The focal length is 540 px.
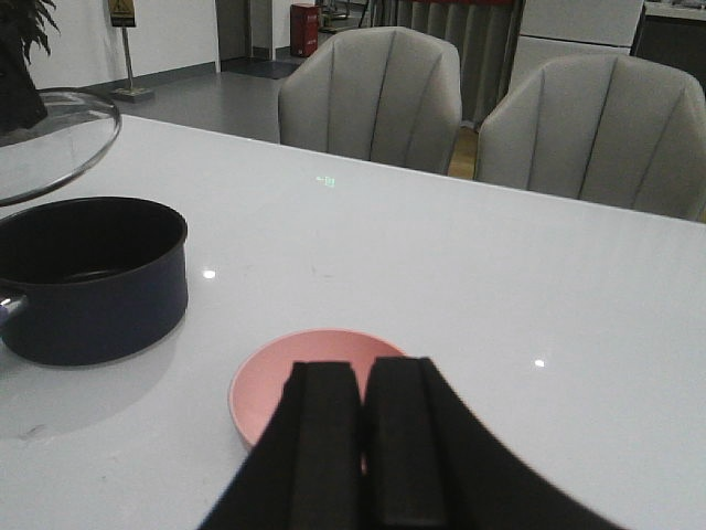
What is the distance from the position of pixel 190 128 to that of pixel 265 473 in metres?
1.07

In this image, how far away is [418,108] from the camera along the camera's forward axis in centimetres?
134.9

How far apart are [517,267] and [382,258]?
162 millimetres

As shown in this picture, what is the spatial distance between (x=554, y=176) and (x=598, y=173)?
0.09 metres

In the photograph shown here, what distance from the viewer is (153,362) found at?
1.530 ft

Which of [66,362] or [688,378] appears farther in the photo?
[688,378]

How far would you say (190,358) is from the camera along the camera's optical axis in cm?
47.3

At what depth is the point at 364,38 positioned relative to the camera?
1403mm

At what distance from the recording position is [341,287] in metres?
0.59

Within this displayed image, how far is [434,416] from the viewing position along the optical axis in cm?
9.4

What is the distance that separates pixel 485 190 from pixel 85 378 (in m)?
0.64

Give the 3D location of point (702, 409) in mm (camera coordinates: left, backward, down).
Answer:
(-294, -457, 131)

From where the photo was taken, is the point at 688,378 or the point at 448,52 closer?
the point at 688,378

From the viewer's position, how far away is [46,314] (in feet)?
1.38

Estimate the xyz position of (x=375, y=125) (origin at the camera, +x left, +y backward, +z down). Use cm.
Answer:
(-6.8, -144.7, -33.8)

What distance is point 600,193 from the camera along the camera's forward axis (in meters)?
1.24

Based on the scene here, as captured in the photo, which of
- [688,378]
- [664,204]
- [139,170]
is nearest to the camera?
[688,378]
